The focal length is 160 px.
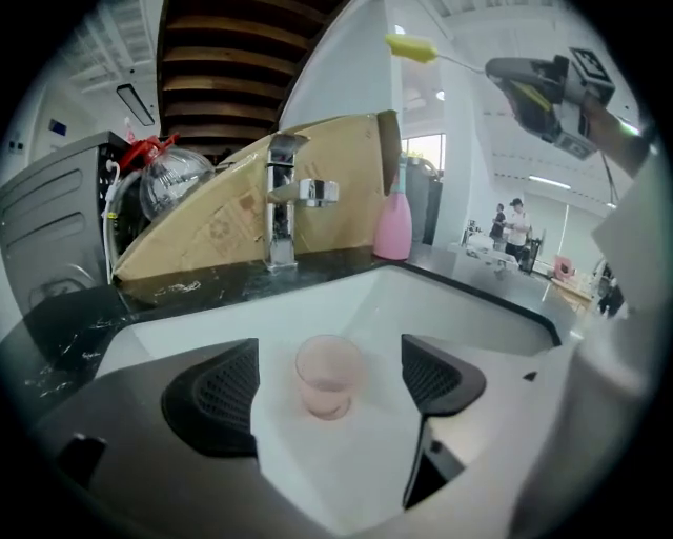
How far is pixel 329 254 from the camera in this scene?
0.322m

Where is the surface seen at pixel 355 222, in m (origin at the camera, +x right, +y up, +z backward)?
(0.050, 0.097, -0.356)

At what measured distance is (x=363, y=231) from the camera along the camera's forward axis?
1.251 ft

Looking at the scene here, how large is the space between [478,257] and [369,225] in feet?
2.902

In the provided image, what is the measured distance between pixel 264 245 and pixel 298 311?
0.130 metres

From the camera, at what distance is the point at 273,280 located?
7.82 inches

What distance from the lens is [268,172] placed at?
181mm

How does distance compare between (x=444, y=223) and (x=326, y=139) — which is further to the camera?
(x=444, y=223)

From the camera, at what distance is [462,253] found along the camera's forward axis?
84.5 cm

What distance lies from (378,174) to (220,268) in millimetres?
363

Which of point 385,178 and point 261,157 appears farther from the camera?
point 385,178

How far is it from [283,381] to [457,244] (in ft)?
4.024

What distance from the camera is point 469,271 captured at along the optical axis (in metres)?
0.272

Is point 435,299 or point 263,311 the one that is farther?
point 435,299

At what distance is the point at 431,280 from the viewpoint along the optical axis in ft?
0.864

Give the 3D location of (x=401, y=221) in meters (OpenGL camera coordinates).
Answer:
(0.131, 0.084, -0.288)

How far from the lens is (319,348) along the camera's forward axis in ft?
0.606
